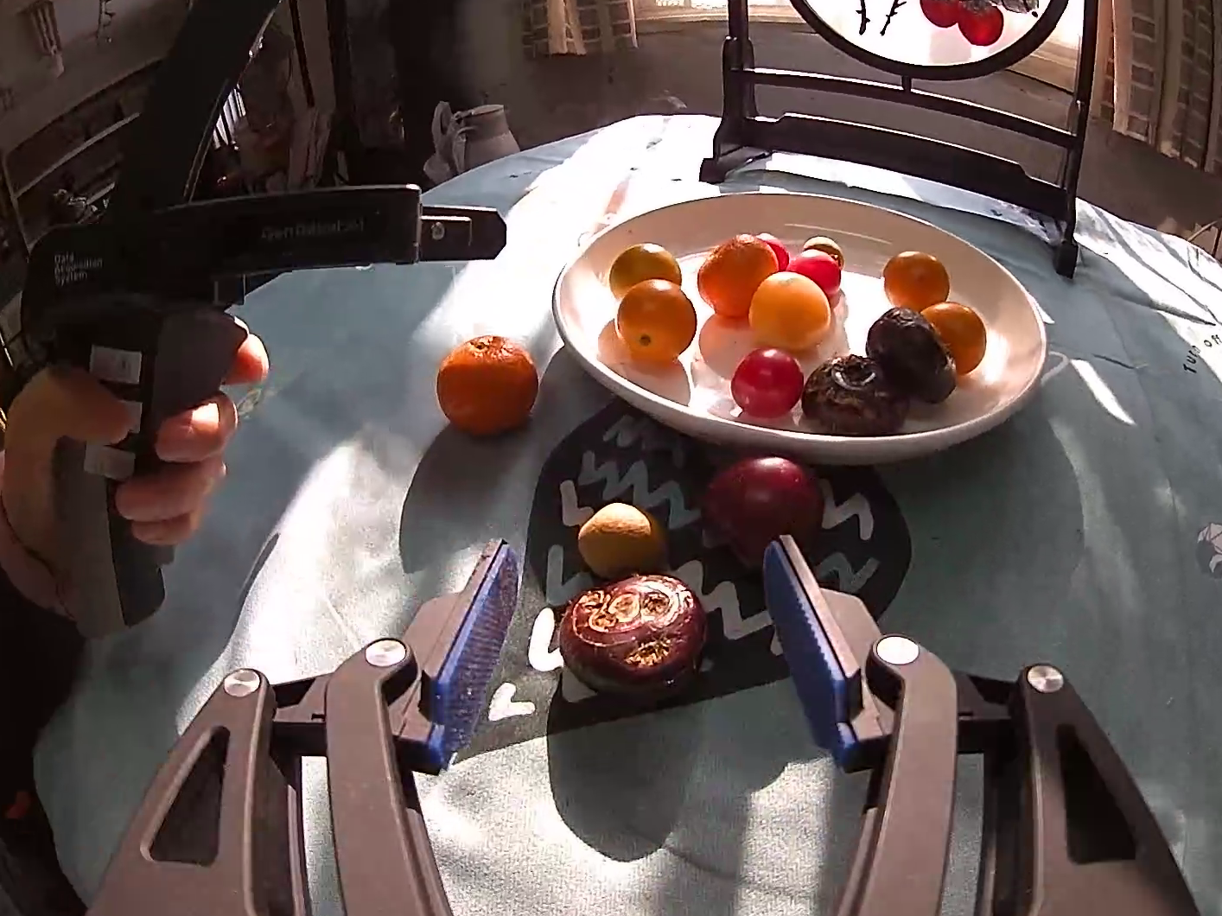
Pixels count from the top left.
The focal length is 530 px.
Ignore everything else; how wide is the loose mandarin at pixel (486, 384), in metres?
About 0.046 m, judging by the image.

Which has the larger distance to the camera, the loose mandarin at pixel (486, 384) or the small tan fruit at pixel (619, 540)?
Looks like the loose mandarin.

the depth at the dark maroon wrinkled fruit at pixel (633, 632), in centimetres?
The dark maroon wrinkled fruit at pixel (633, 632) sits about 13.4 cm away.

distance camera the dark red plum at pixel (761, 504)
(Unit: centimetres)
The dark red plum at pixel (761, 504) sits about 15.6 cm away.

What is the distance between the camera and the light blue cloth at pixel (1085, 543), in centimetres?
It's about 15.4 cm away.

